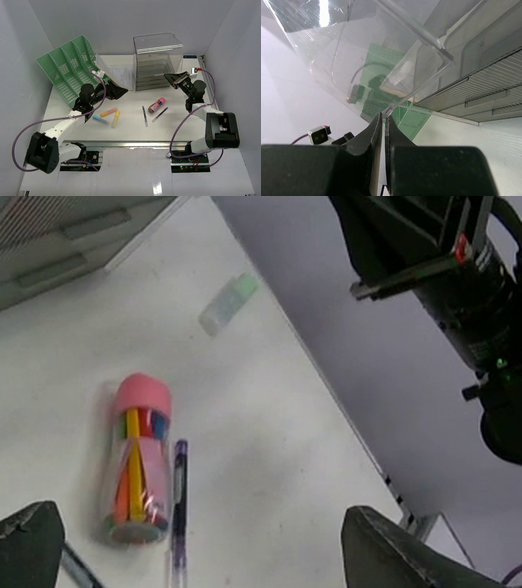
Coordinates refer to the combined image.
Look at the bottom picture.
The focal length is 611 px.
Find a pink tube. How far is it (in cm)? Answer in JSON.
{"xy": [138, 459], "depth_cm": 41.1}
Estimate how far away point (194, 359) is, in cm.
57.1
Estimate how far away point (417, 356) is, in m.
0.75
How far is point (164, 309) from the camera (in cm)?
57.0
